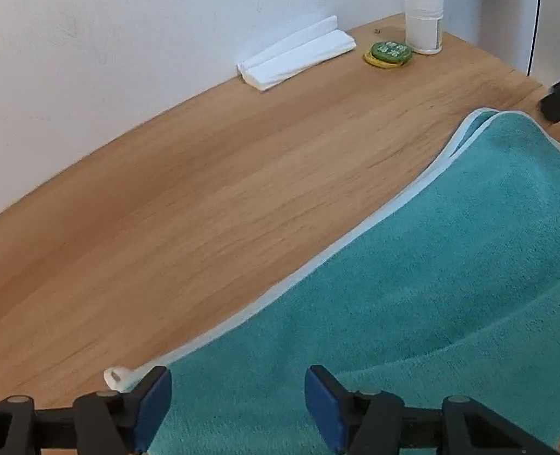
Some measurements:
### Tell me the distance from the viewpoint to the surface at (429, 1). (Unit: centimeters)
32.2 cm

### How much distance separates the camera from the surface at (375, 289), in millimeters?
210 mm

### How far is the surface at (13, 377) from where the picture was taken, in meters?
0.205 m

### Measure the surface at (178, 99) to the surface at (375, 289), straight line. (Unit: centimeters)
25.2 cm

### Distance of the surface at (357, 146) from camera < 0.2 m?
no

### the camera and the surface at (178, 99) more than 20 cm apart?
yes

